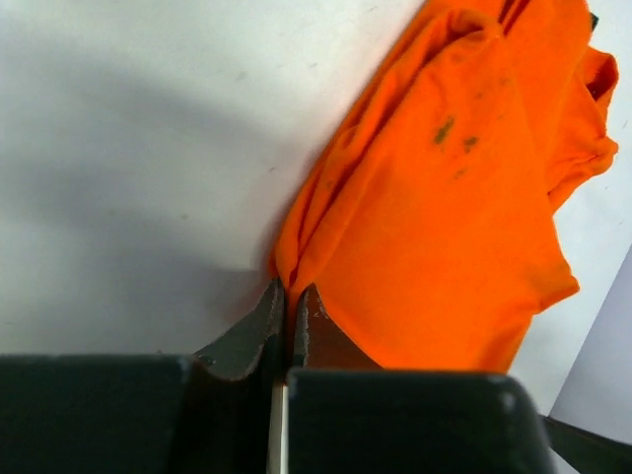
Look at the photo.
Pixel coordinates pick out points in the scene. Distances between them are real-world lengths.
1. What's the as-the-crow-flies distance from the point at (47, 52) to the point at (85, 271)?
58 mm.
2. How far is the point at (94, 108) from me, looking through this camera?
103 mm.
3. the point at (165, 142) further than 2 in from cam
Yes.
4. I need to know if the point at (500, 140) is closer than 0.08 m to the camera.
No.
